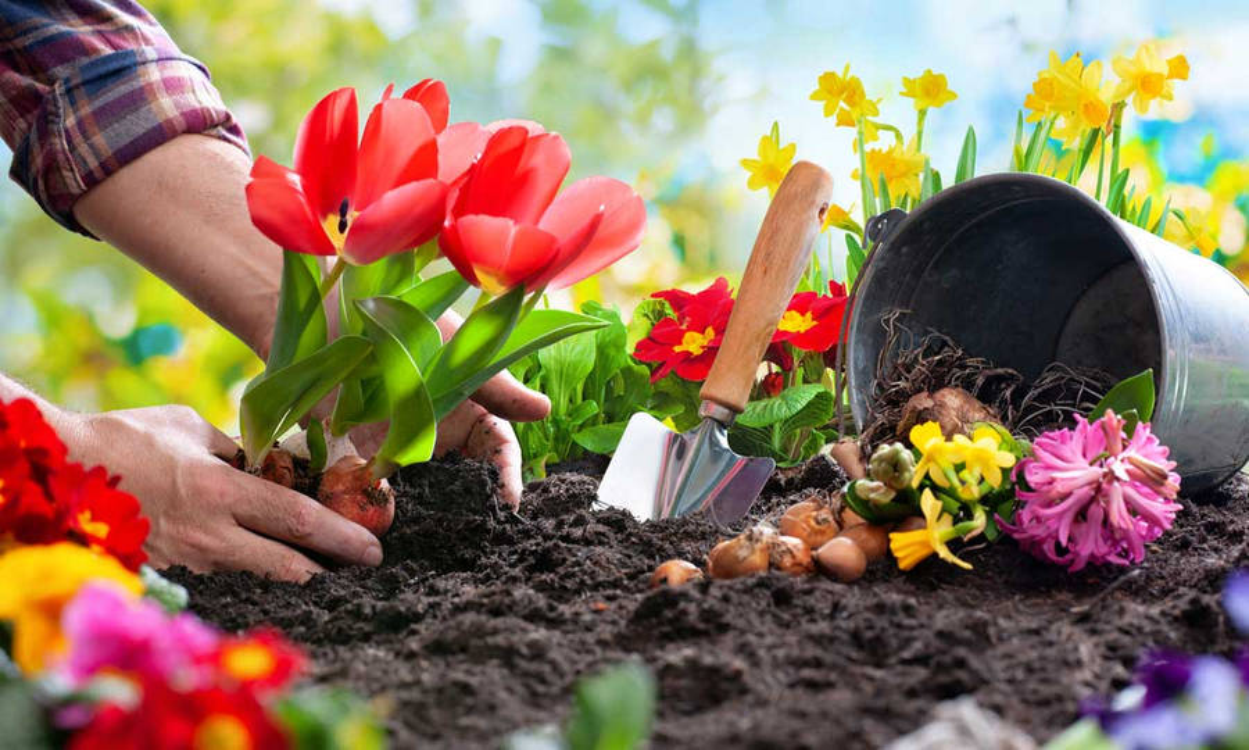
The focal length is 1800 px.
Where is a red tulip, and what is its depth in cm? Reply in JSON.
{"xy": [533, 213], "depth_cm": 84.1}
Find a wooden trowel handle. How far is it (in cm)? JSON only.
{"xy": [768, 284], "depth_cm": 104.3}
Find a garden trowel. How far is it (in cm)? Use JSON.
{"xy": [729, 381], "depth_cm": 103.7}
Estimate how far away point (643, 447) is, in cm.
107.0
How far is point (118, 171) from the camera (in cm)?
99.8
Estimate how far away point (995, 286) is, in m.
1.131
